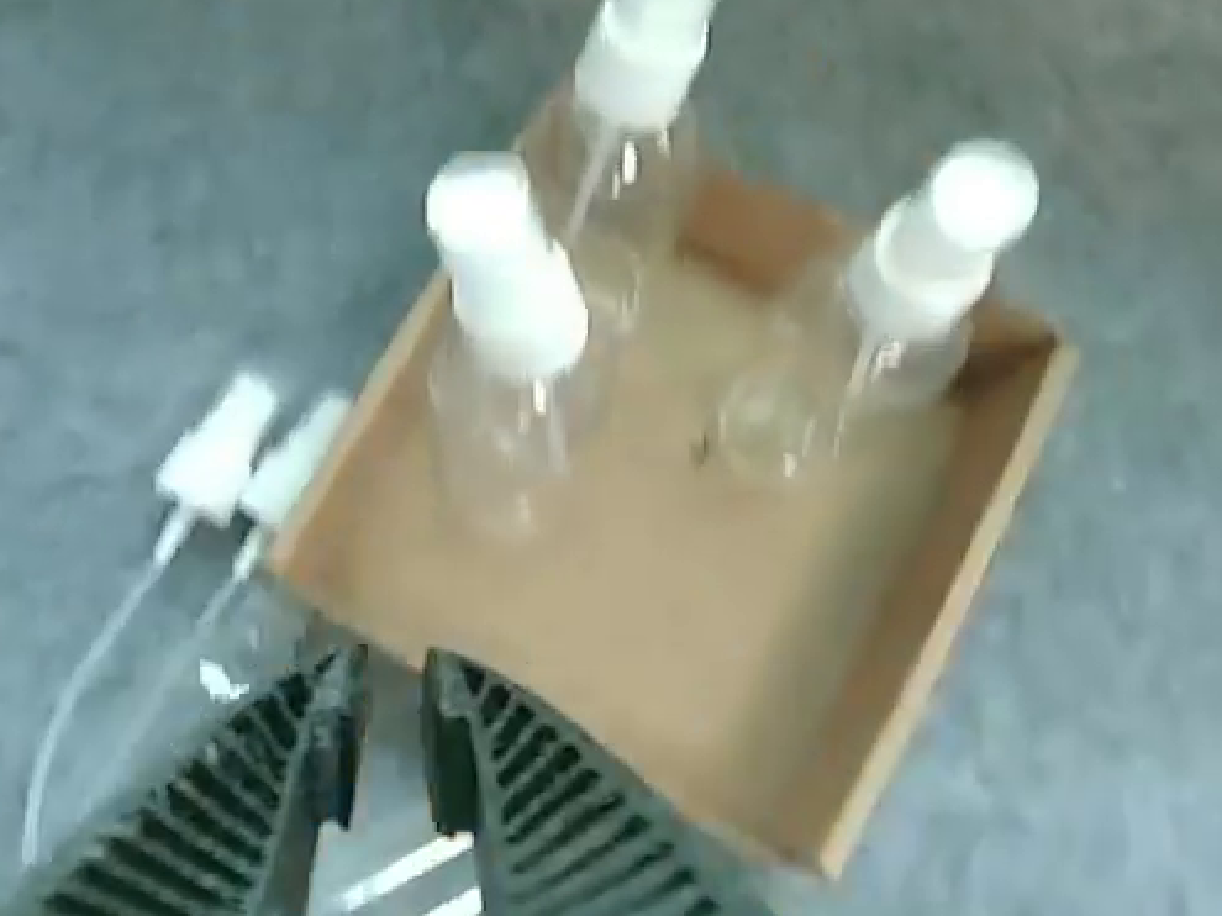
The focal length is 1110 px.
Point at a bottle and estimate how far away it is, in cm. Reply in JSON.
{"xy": [872, 329], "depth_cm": 22.3}
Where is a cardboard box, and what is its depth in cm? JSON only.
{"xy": [751, 640], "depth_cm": 29.9}
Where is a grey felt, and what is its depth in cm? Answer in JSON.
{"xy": [28, 156], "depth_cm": 34.3}
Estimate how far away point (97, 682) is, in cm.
30.1
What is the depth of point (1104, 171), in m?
0.34
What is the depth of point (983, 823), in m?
0.29
